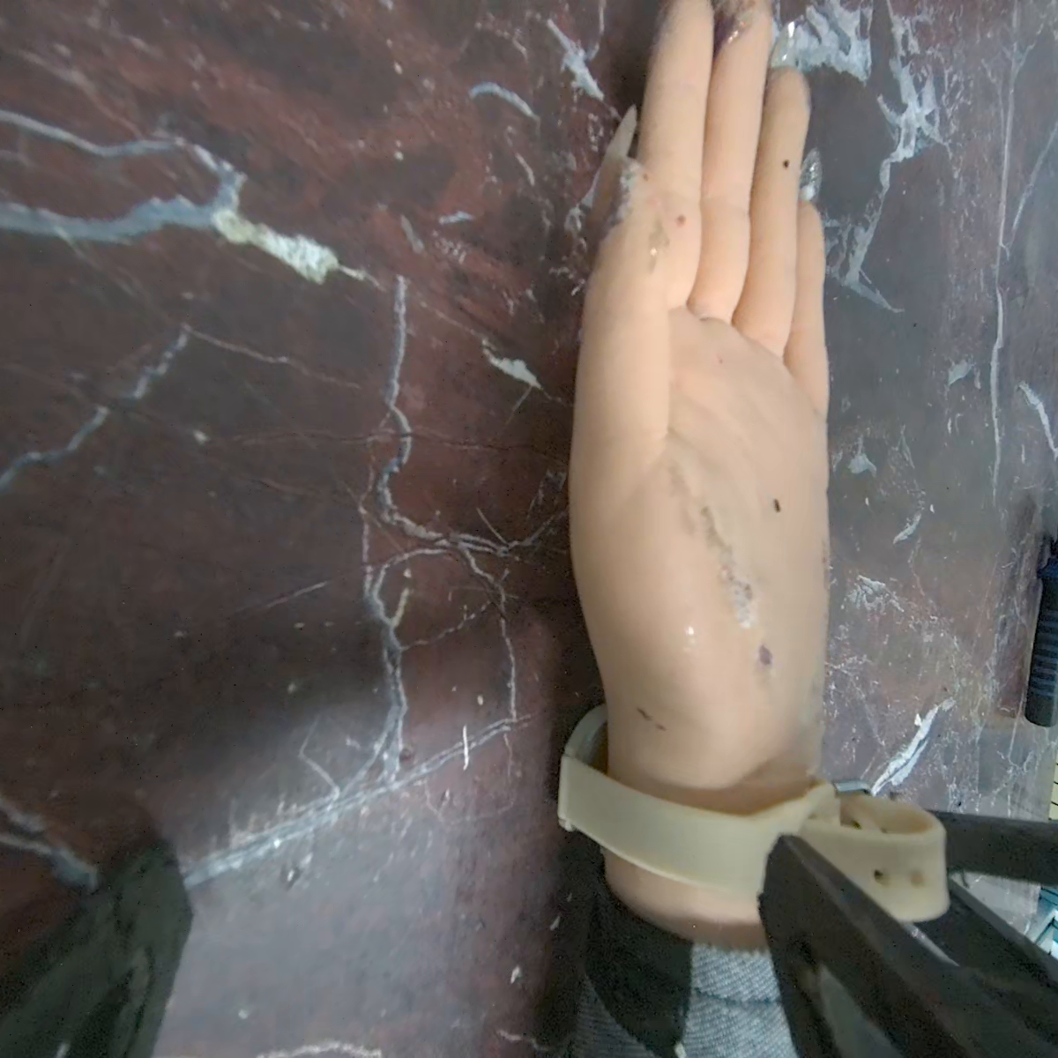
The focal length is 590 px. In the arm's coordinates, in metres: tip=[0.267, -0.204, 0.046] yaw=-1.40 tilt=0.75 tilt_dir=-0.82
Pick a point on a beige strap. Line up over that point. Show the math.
Beige strap: pixel (882, 839)
Going straight down, the gripper lands at: (377, 783)
Offset right in the picture ≈ 0.079 m
Offset up in the picture ≈ -0.011 m
Picture right, in the arm's axes = (cos(yaw), sin(yaw)) = (cos(-1.40), sin(-1.40)) = (0.170, -0.985)
Picture up, in the arm's axes = (-sin(yaw), cos(yaw)) = (0.985, 0.170)
Move = offset right × picture right + offset up × picture up = 0.079 × (0.170, -0.985) + (-0.011) × (0.985, 0.170) = (0.003, -0.080) m
Goal = tip + move = (0.267, -0.204) + (0.003, -0.080) = (0.270, -0.284) m
Length of the move = √(0.003² + (-0.080)²) = 0.080 m
Lined up before moving (within 0.02 m)? 0.080 ≥ 0.02, so no
